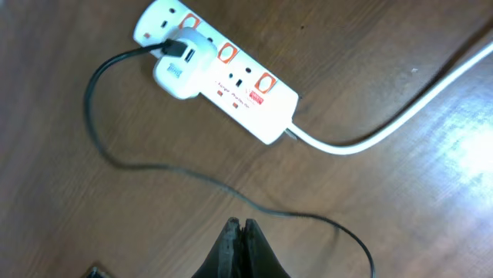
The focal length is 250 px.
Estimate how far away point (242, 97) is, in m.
0.28
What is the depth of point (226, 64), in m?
0.28
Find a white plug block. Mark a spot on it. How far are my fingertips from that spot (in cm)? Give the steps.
Where the fingertips would meet: at (243, 230), depth ≈ 9.5 cm
White plug block: at (235, 82), depth ≈ 28.1 cm
Forward = object depth − fingertip depth = 28.1 − 9.5 = 18.6 cm
Right of the fingertips ≈ -1.0 cm
Down from the fingertips ≈ -9.8 cm
Total distance = √(forward² + right² + down²) = √(18.6² + (-1.0)² + (-9.8)²) = 21.0 cm
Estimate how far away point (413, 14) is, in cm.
26.4
